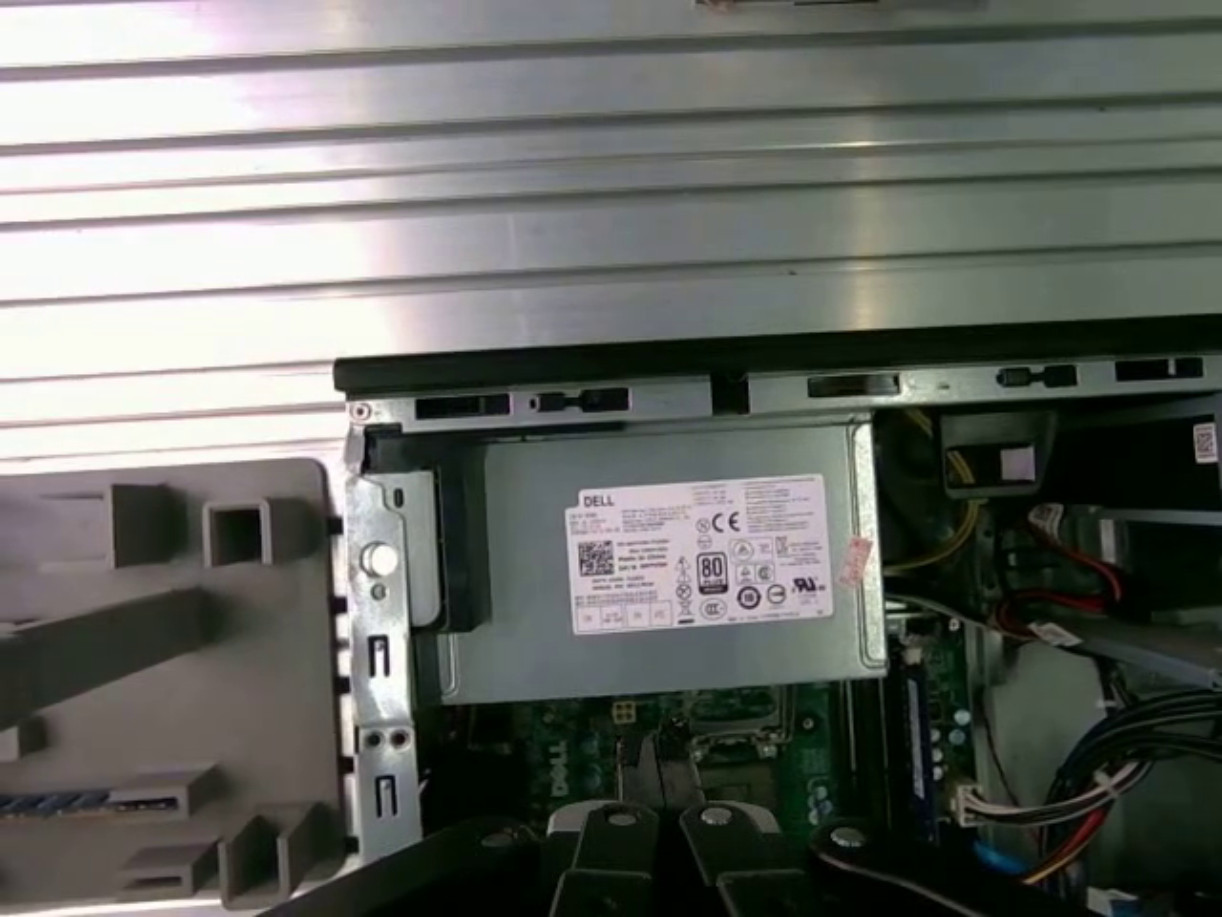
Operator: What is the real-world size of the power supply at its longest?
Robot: 4.3 inches.
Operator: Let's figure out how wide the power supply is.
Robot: 3.0 inches.
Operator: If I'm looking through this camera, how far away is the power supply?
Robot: 8.8 inches.
